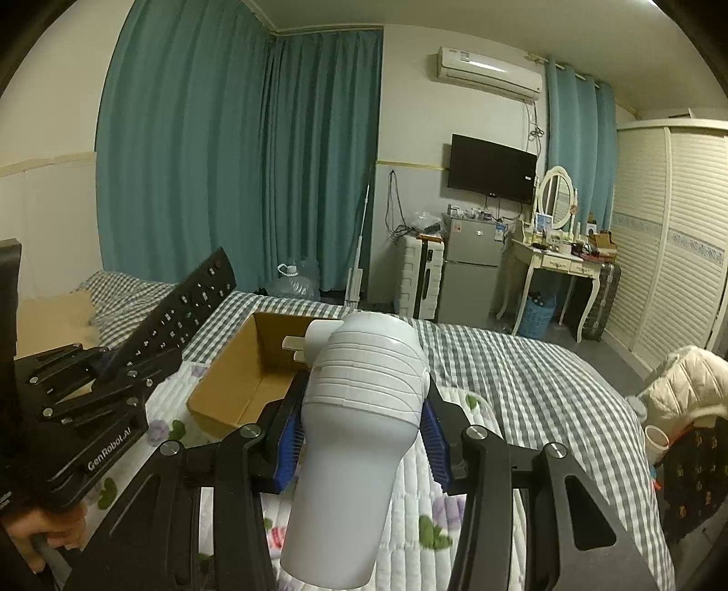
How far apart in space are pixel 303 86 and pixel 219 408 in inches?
97.17

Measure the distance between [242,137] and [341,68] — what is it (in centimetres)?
100.0

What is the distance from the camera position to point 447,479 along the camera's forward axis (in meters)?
0.06

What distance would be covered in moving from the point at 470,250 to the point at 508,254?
0.48 metres

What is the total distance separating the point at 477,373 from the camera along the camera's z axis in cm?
45.1

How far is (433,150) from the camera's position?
6.194ft

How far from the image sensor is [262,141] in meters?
1.91

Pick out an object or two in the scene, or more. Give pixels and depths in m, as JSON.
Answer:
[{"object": "white hair dryer", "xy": [360, 418], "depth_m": 0.075}]

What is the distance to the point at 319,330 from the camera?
0.10 metres

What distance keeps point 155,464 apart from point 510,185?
237.8 centimetres

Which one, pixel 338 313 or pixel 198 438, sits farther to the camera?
pixel 338 313

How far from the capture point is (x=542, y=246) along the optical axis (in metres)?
1.69

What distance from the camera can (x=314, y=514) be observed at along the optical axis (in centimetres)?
6.4

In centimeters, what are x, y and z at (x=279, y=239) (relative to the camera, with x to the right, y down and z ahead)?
(-72.7, -56.3, 231.0)

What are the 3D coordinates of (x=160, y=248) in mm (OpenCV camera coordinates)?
(-1001, -279, 1102)

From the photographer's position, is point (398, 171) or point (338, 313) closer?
point (338, 313)

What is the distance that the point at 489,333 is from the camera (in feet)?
1.88

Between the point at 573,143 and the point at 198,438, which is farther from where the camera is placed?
the point at 573,143
